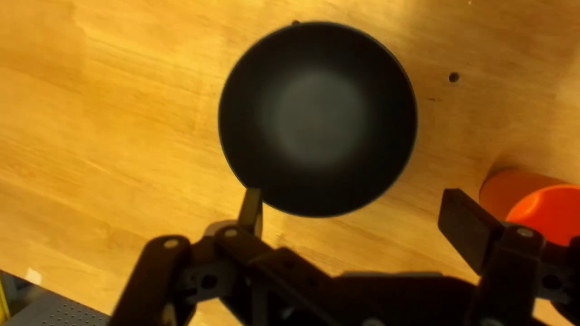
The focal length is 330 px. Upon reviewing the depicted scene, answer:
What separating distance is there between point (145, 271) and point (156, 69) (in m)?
0.326

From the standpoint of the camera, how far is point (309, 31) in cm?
27.5

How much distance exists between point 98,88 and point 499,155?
17.35 inches

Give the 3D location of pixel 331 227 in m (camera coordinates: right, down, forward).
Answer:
(0.045, 0.072, 0.380)

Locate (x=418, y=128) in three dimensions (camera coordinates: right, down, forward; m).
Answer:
(0.127, -0.036, 0.333)

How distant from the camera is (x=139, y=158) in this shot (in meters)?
0.403

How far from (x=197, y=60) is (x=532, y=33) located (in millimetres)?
320

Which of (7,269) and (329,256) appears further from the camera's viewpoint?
(7,269)

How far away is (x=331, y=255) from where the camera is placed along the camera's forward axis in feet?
1.278

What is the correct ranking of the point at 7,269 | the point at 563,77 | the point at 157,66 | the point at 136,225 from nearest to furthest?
the point at 563,77 < the point at 157,66 < the point at 136,225 < the point at 7,269

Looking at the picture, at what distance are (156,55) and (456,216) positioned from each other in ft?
1.121

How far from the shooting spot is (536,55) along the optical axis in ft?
0.978

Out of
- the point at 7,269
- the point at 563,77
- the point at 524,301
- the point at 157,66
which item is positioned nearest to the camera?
the point at 524,301

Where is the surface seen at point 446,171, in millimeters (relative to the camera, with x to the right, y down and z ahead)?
(158, 7, 340)

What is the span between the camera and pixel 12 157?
44.0 cm

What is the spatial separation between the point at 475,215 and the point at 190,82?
0.317 meters

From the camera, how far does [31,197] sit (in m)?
0.451

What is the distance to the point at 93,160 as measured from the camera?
41.6 centimetres

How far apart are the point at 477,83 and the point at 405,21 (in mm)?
89

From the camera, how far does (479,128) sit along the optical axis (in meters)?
0.323

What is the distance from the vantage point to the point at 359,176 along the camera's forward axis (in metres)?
0.326

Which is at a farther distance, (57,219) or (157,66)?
(57,219)

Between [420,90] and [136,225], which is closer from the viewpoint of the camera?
[420,90]
